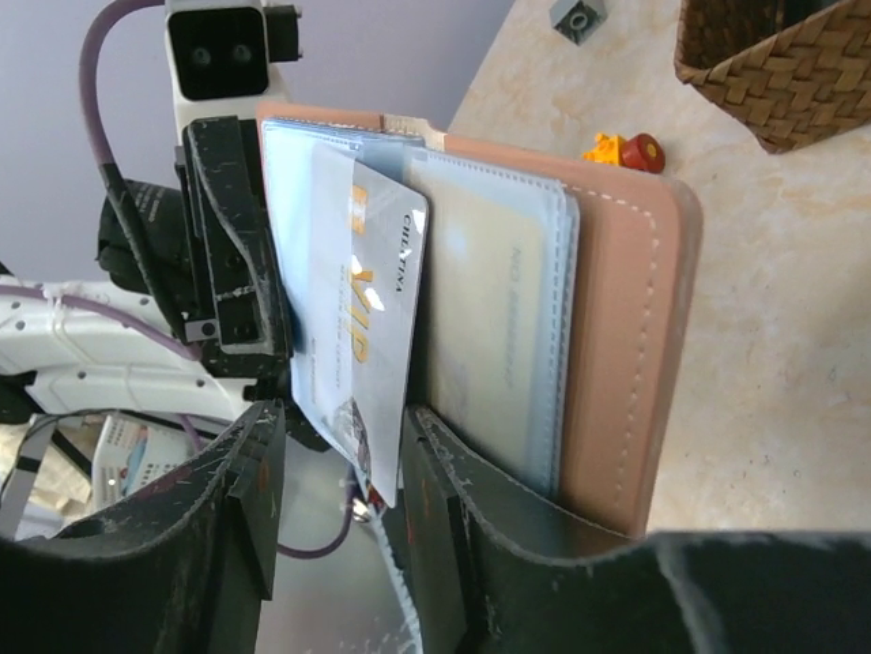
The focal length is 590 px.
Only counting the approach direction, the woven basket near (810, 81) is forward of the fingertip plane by 17.3 centimeters.
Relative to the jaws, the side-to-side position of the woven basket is 20.8 centimeters to the right.
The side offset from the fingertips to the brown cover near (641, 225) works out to 4.2 centimeters to the right.
